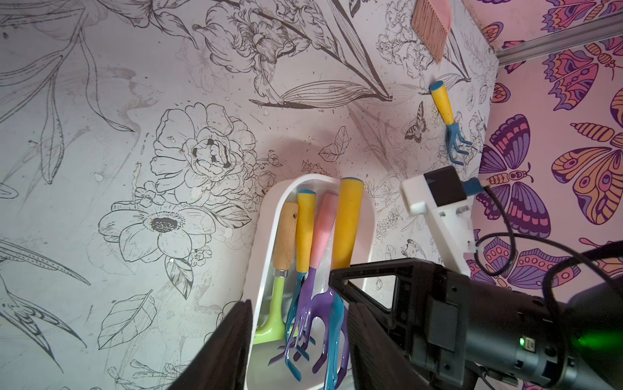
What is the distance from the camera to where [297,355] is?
29.9cm

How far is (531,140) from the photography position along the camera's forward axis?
593 mm

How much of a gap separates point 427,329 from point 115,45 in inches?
13.02

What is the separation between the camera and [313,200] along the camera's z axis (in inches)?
11.20

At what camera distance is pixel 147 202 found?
214 millimetres

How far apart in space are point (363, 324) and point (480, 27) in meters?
0.796

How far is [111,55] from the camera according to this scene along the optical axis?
189 millimetres

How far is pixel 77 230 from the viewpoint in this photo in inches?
7.45

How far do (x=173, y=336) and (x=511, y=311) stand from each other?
1.013ft

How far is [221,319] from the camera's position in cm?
26.4

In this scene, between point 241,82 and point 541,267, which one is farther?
point 541,267

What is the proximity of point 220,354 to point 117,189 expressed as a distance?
20.4 cm

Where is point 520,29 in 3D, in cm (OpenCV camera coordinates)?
(56.3, -38.7, 55.8)

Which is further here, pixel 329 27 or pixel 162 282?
pixel 329 27

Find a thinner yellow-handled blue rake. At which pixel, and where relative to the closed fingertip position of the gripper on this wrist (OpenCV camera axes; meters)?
(304, 233), offset (0.004, 0.000, 0.189)

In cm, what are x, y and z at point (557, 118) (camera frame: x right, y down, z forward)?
(66.0, -17.6, 56.0)

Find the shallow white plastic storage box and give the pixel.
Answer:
(266, 220)

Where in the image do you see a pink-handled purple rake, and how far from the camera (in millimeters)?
(323, 229), 295 millimeters

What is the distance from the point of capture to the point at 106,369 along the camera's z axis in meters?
0.210

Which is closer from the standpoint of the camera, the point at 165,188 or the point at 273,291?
the point at 165,188
